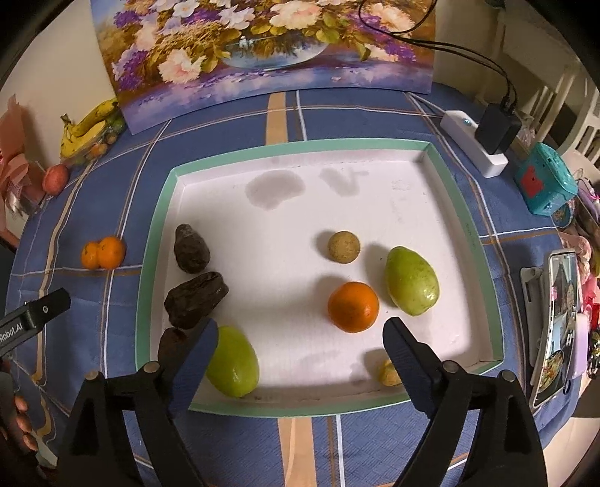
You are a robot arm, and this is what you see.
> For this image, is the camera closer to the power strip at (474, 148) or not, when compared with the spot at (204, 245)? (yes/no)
no
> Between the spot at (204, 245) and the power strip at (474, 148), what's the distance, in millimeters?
They're about 344 millimeters apart.
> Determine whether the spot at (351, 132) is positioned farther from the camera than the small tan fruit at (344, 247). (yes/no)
yes
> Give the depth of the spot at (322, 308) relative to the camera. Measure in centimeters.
Approximately 17.2 centimeters.
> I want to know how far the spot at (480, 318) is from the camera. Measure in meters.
Roughly 0.148 meters from the viewpoint.
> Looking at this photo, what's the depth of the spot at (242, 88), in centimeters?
Estimated at 29.7 centimeters.
